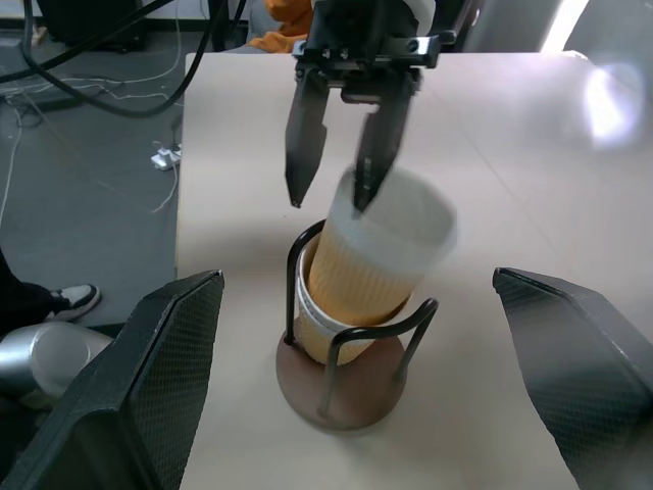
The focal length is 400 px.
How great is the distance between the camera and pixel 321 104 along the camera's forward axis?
21.5 cm

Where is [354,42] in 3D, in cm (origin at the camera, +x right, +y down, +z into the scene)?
(1.5, -9.5, 18.7)

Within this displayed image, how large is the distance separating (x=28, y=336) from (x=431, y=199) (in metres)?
0.396

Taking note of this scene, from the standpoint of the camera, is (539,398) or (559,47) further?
(559,47)

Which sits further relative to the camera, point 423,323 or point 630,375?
point 423,323

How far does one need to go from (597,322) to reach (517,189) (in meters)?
0.470

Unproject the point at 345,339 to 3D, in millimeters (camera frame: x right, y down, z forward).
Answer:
(12, 47, 200)

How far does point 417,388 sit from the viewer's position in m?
0.304

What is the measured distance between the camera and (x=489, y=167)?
0.516 meters

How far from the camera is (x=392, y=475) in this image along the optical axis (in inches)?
10.45

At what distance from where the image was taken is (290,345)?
0.314 metres

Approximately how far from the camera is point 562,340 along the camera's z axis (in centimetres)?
7.5

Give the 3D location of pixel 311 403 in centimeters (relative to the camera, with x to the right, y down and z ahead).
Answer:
(-0.8, 11.4, 28.6)

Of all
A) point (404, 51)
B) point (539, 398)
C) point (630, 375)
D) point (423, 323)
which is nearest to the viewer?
point (630, 375)

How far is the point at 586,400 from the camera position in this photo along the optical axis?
2.70 inches

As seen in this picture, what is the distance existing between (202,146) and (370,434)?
0.389 m

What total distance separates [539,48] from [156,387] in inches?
44.91

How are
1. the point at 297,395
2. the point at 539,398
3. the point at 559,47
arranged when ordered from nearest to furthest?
the point at 539,398, the point at 297,395, the point at 559,47

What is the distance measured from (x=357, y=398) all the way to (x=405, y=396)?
0.125ft

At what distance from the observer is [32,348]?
14.45 inches

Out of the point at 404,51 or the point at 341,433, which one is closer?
the point at 404,51

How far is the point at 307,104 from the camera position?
0.677 ft
